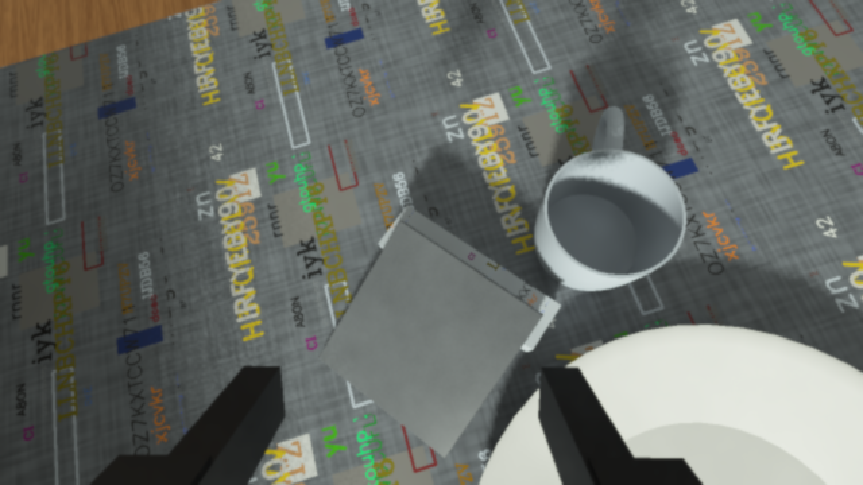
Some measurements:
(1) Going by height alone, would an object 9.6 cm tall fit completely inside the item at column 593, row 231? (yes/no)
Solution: no
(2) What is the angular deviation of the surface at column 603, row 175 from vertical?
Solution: 3 deg
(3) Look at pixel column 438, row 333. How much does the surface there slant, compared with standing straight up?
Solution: 70 deg
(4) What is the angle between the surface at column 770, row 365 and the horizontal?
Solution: 24 deg
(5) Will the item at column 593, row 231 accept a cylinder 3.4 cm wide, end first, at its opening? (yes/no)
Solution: yes
